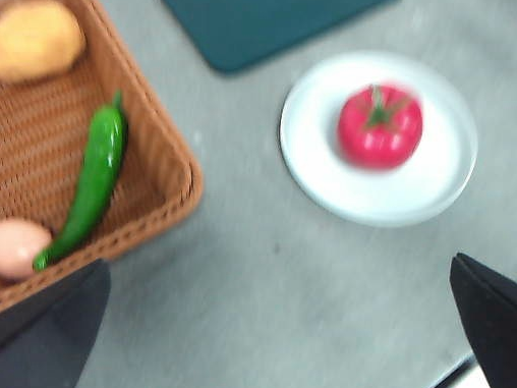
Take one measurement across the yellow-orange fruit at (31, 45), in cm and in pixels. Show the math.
Real span ≈ 7.3 cm
Endpoints: (22, 1), (38, 79)
Span in pixels = sqrt((38 - 22)^2 + (79 - 1)^2) = 80 px
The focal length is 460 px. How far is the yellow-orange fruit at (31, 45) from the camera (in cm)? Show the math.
Distance from the camera = focal length * real span / span in pixels = 460 * 7.3 / 80 = 42.0 cm
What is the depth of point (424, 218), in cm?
42.0
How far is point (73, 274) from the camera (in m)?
0.111
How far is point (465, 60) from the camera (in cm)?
51.5
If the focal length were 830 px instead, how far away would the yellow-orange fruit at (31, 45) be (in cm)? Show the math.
Distance from the camera = focal length * real span / span in pixels = 830 * 7.3 / 80 = 75.7 cm
